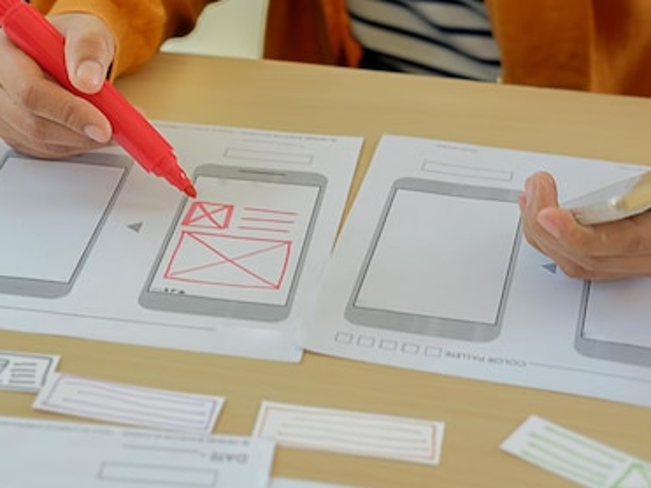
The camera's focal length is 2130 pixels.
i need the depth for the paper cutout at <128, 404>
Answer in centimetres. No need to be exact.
82

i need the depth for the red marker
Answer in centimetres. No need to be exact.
97

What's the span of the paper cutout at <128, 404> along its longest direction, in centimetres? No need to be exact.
7

